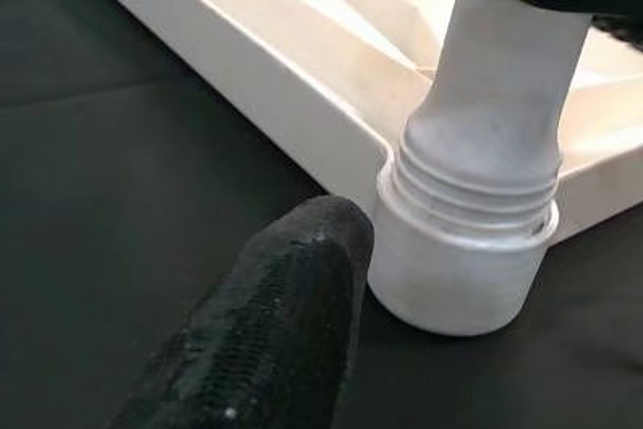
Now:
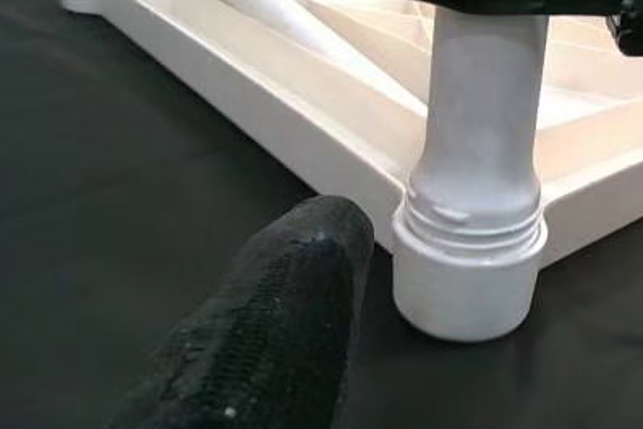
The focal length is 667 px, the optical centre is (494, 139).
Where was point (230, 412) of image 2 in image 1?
on the gripper
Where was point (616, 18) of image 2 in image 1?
moved
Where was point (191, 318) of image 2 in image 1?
on the gripper
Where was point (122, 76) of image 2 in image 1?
out of view
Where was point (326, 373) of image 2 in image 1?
on the gripper
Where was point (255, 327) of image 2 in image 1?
on the gripper
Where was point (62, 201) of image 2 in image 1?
out of view
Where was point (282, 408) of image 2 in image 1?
on the gripper
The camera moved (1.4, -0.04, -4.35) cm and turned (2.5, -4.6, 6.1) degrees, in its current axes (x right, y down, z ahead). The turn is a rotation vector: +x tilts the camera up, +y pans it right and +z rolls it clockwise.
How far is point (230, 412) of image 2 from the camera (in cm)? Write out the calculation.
Same point in image 1: it moves with the camera, so can't triangulate
Depth ≈ 5.8 cm
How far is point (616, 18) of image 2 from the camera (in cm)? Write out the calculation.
Same point in image 1: it moved, so can't triangulate
Depth ≈ 19.7 cm
